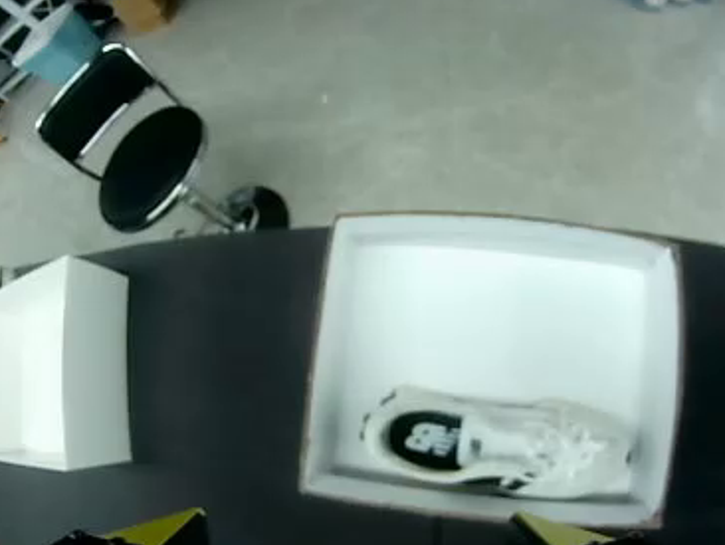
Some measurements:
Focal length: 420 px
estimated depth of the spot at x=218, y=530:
48 centimeters
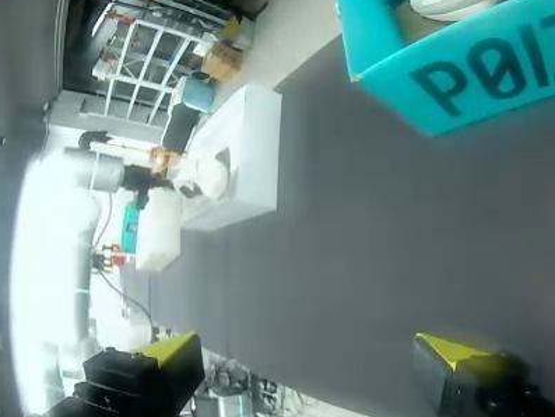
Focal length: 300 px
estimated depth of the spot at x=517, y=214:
24 centimeters
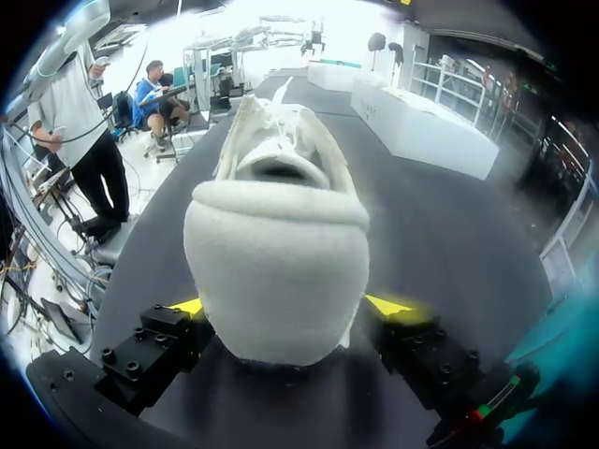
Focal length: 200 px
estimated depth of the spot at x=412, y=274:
15 centimeters
